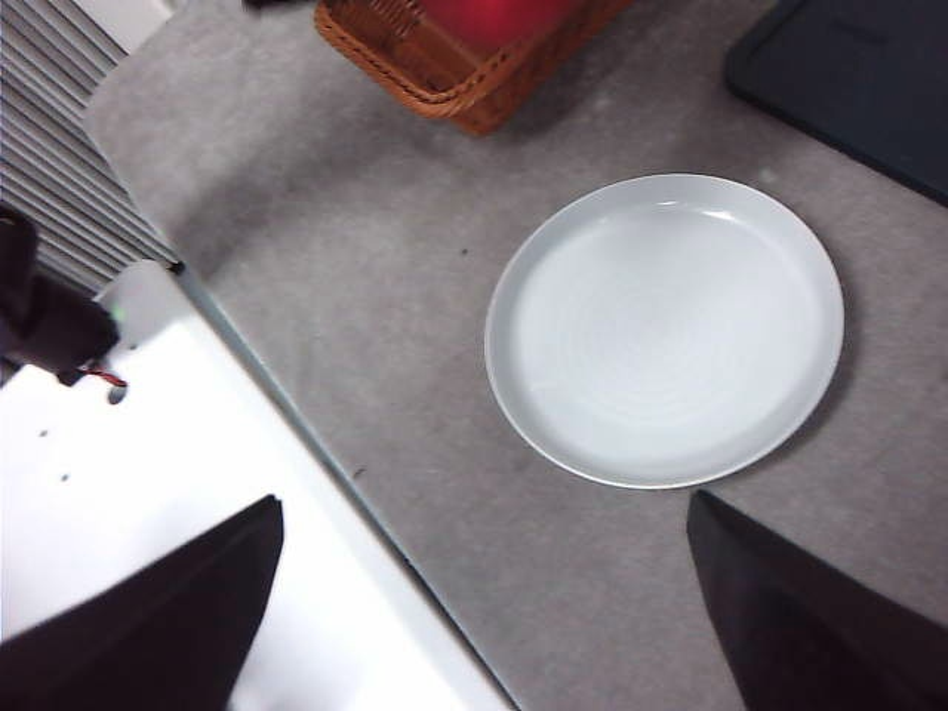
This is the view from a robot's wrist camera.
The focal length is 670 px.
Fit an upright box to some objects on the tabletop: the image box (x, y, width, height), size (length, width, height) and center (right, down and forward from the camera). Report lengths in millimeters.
- white plate: [486, 175, 358, 314], [180, 179, 15], [97, -17, 367] mm

